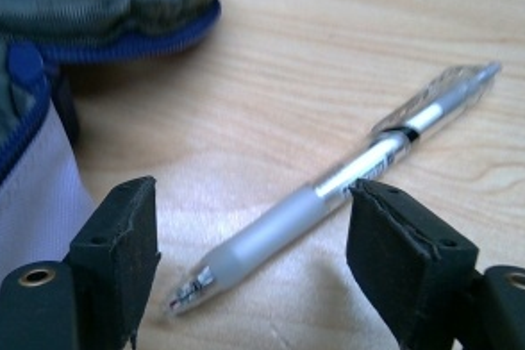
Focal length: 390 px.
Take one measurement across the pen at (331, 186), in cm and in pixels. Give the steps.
Actual size ≈ 1.1 cm
Opposite edges: (323, 175), (345, 203)
Size in the image = √((345 - 323)² + (203 - 175)²) = 36 px
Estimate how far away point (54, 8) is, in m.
0.100
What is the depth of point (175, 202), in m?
0.125
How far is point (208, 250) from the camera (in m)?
0.117
